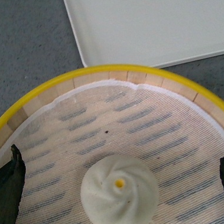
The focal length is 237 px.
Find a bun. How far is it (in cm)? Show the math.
Position in the image: (119, 193)
Endpoints: (89, 217), (152, 172)
Size in the image = √((152 − 89)² + (217 − 172)²) = 77 px
Real size ≈ 5.5 cm
Depth = focal length × real size ÷ size in the image = 237 × 5.5 ÷ 77 = 16.9 cm
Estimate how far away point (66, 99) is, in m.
0.229
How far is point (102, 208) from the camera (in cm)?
15.8
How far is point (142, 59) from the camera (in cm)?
31.0
